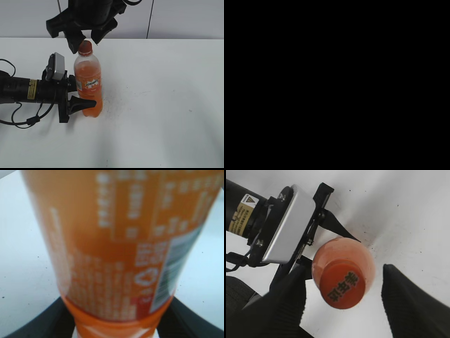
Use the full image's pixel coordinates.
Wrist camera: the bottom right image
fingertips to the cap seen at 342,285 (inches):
0.3
